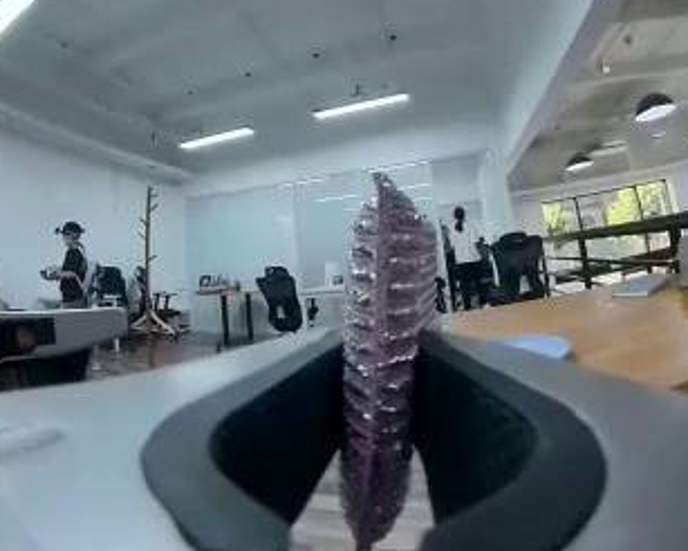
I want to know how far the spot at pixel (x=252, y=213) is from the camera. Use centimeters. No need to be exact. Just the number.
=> 517
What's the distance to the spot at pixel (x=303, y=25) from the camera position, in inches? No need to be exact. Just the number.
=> 122
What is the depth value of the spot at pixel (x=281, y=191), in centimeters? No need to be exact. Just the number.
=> 503
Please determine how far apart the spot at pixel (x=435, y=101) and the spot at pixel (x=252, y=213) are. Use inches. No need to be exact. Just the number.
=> 129
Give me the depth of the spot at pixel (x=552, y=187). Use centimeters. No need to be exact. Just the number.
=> 509
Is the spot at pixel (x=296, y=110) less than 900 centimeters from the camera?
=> Yes
